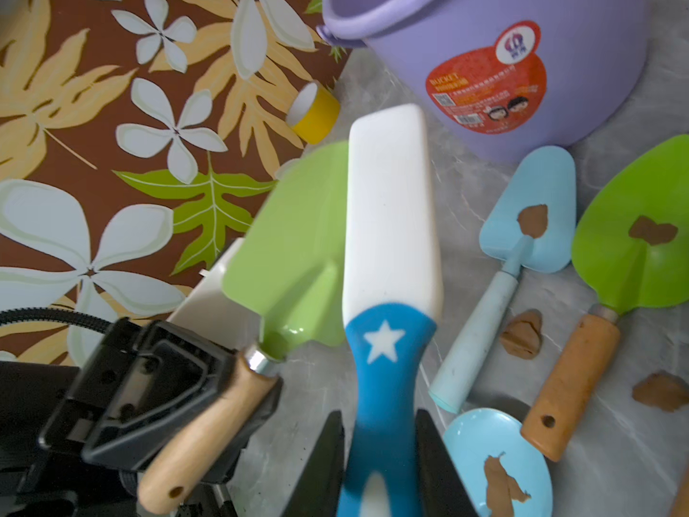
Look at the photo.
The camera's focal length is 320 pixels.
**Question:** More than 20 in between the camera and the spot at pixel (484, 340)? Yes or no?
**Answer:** no

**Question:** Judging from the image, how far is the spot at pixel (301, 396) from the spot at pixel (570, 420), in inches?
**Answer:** 11 in

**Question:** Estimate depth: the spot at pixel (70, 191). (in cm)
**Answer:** 47 cm

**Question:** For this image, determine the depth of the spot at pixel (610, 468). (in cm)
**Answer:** 17 cm

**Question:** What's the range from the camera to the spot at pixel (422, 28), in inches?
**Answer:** 7 in

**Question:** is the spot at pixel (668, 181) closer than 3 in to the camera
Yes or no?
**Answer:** no

